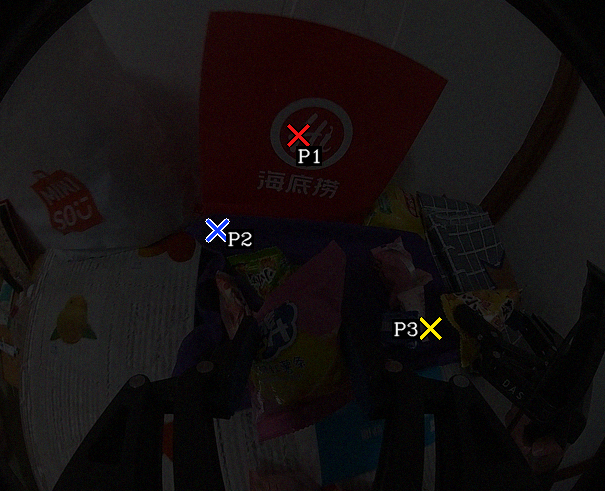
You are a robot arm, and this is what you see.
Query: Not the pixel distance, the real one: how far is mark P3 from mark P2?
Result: about 31.9 centimetres
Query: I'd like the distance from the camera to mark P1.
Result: about 21.8 centimetres
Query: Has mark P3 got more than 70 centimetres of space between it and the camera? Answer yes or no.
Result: no
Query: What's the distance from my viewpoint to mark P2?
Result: about 27.6 centimetres
